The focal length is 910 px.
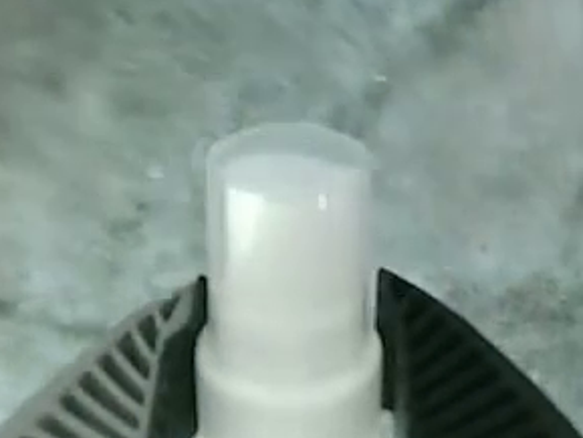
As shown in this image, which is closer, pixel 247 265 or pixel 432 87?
pixel 247 265

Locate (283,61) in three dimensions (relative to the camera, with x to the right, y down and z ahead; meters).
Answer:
(-0.001, -0.026, 0.149)

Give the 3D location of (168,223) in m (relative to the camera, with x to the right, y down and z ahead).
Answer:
(-0.022, 0.001, 0.160)

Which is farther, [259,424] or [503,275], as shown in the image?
[503,275]

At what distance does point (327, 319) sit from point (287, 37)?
5.6 centimetres

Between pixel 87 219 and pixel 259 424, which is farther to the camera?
pixel 87 219

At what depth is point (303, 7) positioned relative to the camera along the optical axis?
0.14 m

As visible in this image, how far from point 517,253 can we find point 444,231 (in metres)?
0.01

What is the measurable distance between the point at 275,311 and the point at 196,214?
0.171ft

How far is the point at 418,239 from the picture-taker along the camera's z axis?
15.6 cm

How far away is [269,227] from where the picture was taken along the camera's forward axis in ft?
0.35

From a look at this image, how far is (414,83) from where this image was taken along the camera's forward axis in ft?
0.48

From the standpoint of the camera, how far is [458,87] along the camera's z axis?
146mm

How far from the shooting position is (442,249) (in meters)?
0.16

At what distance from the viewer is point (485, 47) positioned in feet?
0.47

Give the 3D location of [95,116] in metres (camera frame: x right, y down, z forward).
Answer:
(-0.033, -0.017, 0.156)

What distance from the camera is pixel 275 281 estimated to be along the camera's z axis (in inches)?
4.30

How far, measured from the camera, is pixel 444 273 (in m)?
0.16

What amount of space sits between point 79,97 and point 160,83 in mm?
14

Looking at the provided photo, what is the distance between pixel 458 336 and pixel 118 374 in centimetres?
4.3
